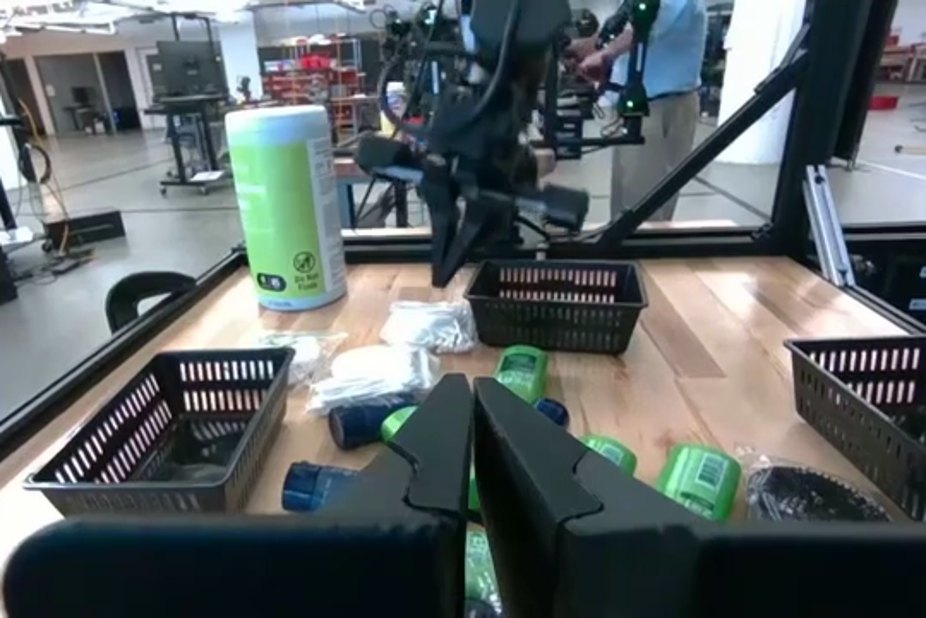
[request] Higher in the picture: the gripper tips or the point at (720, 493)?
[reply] the gripper tips
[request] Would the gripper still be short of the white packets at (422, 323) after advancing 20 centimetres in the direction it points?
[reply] yes
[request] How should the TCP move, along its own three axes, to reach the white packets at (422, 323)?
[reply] 0.6 centimetres left, 13.5 centimetres down, 40.2 centimetres forward
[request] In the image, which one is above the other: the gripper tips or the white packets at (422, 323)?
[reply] the white packets at (422, 323)
